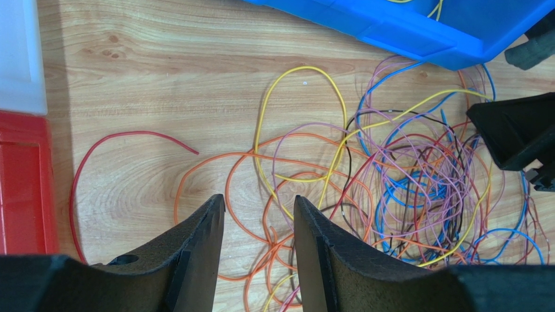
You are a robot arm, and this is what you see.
Question: Give the lateral move that would center the gripper on the blue bin located at (483, 22). Roughly is fine.
Answer: Right by 18 cm.

Question: After going 30 cm forward, am I still short of the blue bin located at (483, 22)?
Answer: No.

